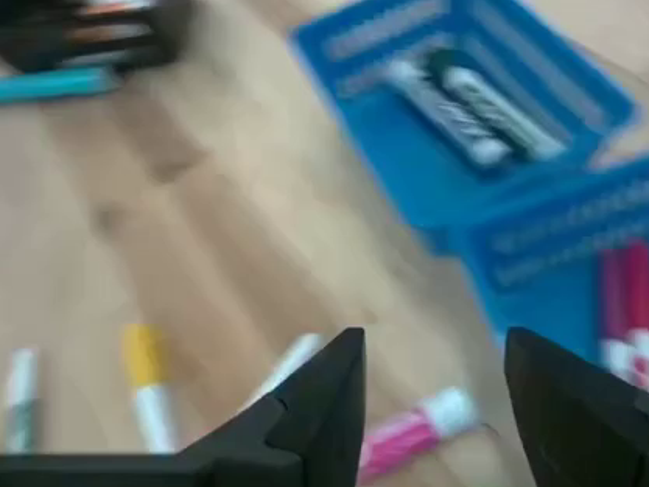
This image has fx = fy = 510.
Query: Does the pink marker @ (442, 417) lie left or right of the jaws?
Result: Right for the pink marker @ (442, 417).
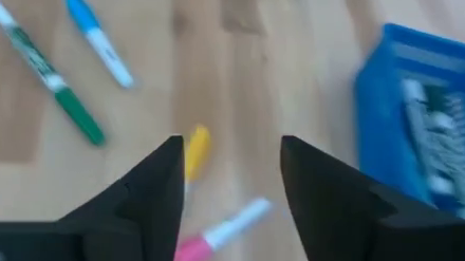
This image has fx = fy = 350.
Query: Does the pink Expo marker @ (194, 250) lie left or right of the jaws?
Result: Left for the pink Expo marker @ (194, 250).
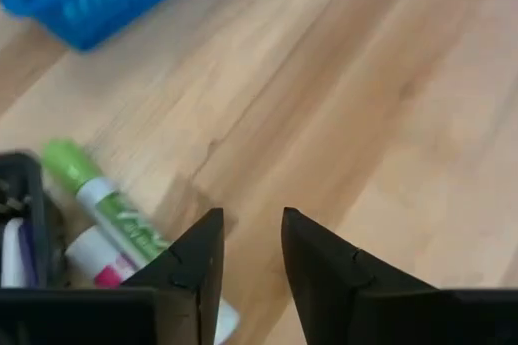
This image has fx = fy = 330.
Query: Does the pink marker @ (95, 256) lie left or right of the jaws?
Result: Left for the pink marker @ (95, 256).
